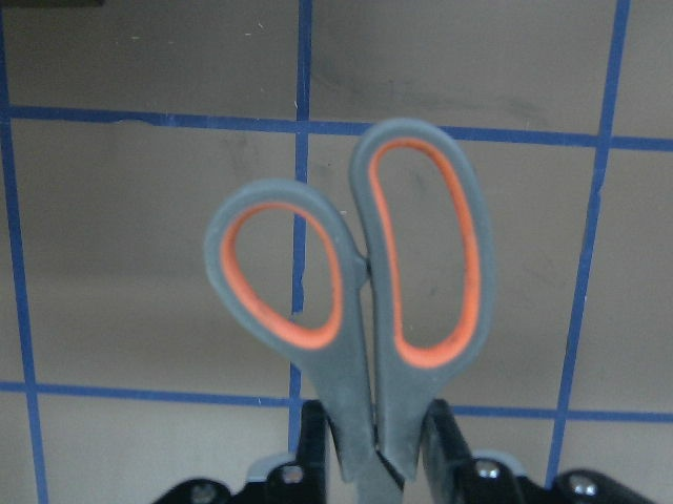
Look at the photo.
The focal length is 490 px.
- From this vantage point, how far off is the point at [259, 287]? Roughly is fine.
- Around 41 cm
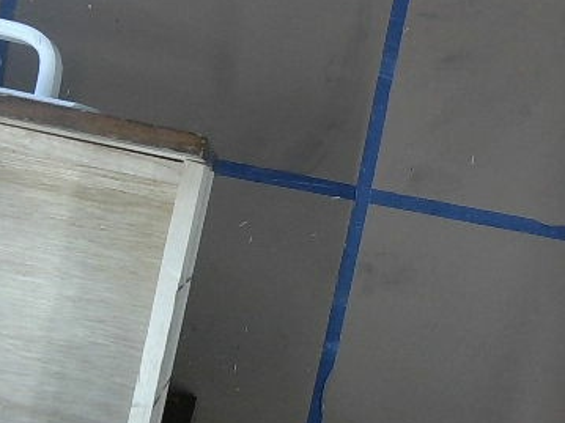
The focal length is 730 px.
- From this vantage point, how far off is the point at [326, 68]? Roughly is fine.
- Around 47 cm
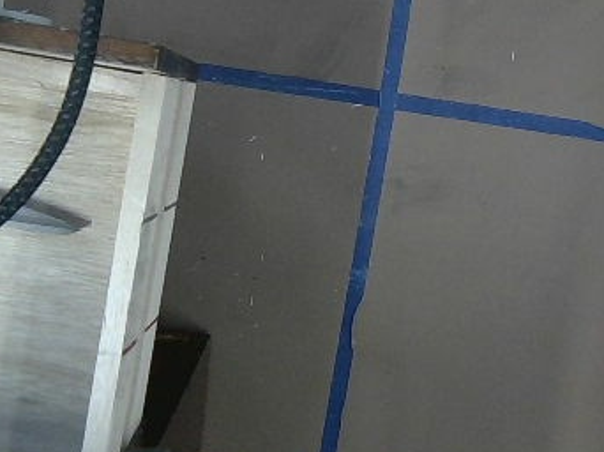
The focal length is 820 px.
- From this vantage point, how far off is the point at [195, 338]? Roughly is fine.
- Around 50 cm
